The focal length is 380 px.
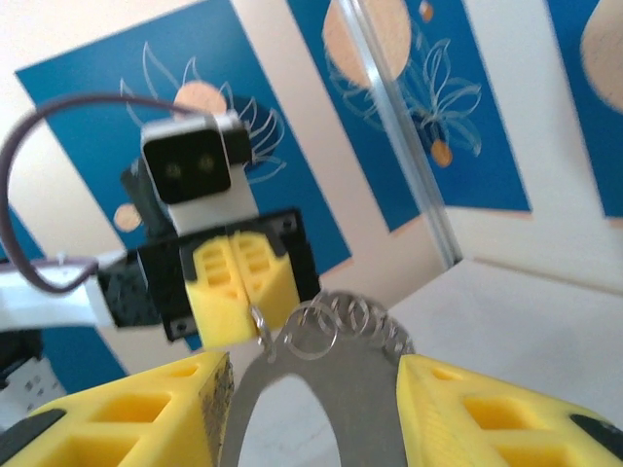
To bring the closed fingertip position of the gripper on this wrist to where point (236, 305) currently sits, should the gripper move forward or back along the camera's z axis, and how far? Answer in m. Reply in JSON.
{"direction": "forward", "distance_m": 0.064}

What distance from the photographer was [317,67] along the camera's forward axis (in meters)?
0.825

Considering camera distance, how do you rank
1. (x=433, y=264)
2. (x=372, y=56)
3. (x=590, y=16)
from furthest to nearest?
1. (x=433, y=264)
2. (x=372, y=56)
3. (x=590, y=16)

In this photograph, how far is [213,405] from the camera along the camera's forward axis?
7.9 centimetres

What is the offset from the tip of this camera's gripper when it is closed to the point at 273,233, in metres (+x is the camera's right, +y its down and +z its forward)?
(-0.021, -0.033, 0.112)

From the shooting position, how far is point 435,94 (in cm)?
75.4

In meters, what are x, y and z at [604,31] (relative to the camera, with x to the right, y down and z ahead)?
(0.351, -0.241, 0.453)

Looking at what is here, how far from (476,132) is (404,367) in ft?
2.369

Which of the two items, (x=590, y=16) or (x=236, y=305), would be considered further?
(x=590, y=16)

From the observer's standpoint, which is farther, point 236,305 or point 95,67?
point 95,67

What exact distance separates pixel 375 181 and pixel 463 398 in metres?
0.850

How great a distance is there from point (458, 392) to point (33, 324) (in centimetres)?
40.9

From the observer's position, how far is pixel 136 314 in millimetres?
315

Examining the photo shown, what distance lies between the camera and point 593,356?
1.684 ft

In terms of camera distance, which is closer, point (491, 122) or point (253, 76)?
point (491, 122)

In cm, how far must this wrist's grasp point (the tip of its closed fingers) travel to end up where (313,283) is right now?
15.1

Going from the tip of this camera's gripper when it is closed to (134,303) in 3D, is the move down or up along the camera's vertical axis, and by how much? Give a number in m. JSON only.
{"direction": "down", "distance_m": 0.023}

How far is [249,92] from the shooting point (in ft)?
2.579

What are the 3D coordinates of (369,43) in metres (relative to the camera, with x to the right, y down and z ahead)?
(0.130, -0.415, 0.828)

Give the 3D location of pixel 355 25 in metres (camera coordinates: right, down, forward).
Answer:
(0.100, -0.449, 0.821)

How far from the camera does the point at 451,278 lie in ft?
2.835

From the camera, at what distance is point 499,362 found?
578mm

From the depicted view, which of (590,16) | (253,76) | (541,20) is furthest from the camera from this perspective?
(253,76)

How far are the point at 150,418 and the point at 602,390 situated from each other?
1.887ft

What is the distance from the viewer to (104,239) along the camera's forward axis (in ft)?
2.388

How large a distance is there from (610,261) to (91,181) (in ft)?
2.955

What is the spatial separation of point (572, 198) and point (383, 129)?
423mm
